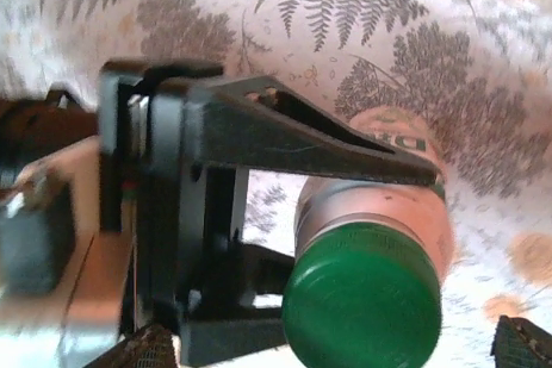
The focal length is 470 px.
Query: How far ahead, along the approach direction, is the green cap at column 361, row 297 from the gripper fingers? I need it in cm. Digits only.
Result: 1.5
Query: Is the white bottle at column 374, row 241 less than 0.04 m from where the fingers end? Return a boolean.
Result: true
